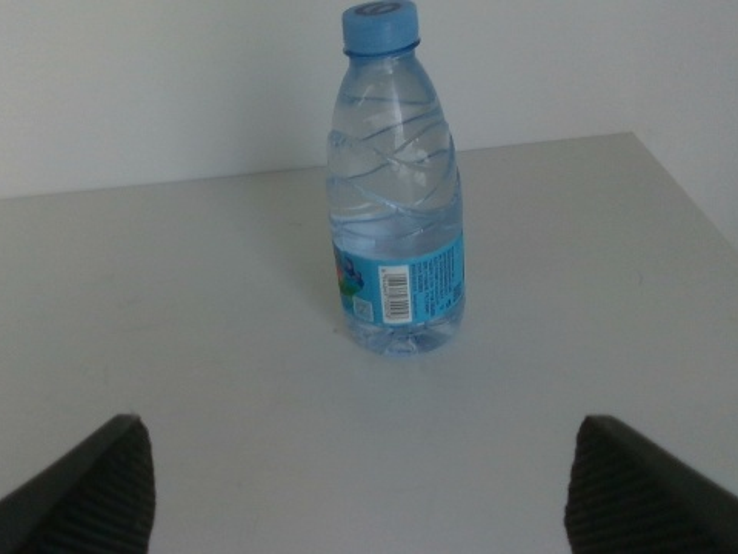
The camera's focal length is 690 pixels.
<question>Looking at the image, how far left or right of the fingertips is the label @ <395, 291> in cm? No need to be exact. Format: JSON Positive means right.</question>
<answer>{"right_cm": 3}</answer>
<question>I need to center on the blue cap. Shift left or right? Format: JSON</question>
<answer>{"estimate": "right"}</answer>
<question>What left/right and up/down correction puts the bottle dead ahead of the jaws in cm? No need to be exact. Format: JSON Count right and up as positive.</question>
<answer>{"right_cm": 2, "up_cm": 1}</answer>
